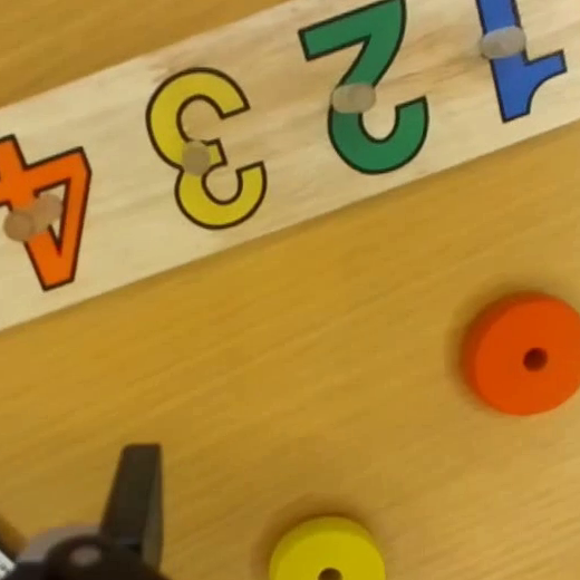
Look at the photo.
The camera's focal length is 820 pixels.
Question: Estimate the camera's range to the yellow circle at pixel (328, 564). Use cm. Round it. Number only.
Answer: 26

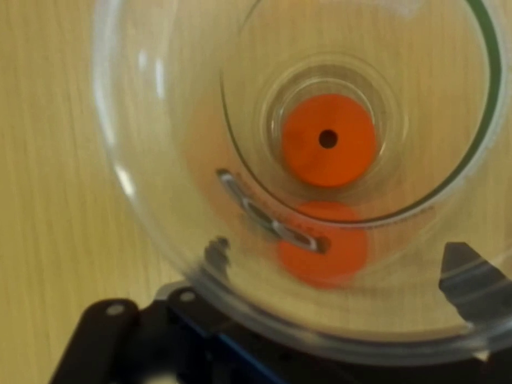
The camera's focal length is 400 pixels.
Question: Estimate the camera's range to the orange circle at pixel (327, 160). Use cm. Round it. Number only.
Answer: 16

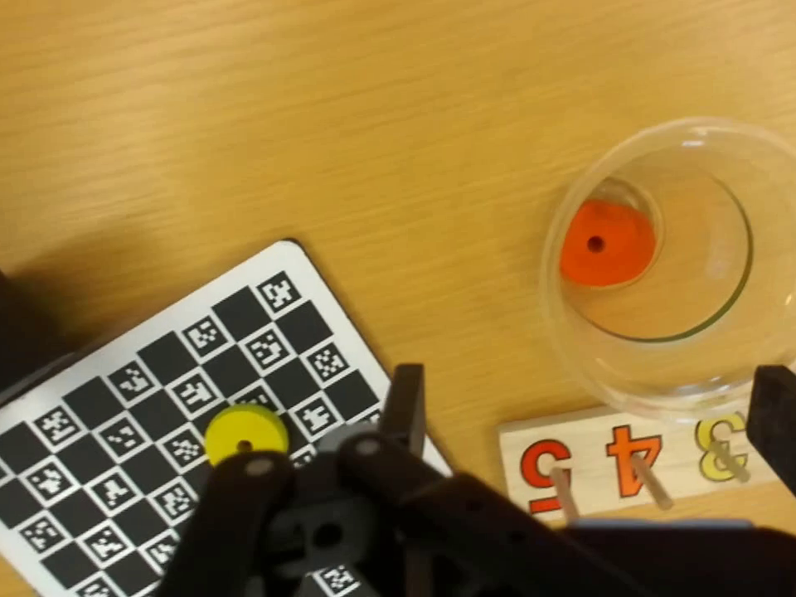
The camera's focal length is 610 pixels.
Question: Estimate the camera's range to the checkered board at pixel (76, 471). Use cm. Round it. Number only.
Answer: 29

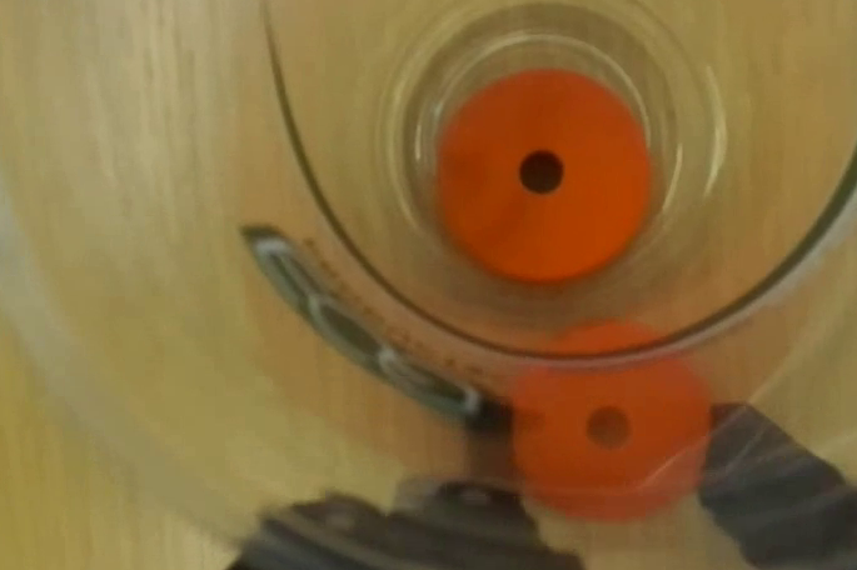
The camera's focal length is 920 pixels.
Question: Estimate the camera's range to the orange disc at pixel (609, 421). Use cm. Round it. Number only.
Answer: 16

